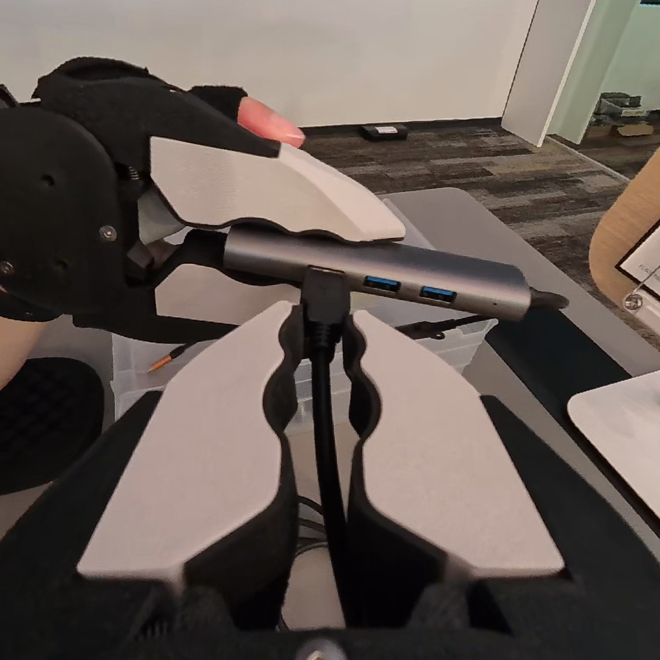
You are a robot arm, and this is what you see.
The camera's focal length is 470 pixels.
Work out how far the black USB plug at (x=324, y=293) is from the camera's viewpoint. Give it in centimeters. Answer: Looks like 15.1 cm.
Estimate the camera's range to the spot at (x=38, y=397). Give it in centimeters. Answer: That's 38.8 cm.
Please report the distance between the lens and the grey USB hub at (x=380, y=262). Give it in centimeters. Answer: It's roughly 16.9 cm from the lens.
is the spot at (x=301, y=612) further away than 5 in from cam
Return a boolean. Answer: True
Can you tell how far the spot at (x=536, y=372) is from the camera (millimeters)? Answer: 483 mm or so.
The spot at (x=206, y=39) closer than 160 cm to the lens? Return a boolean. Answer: False
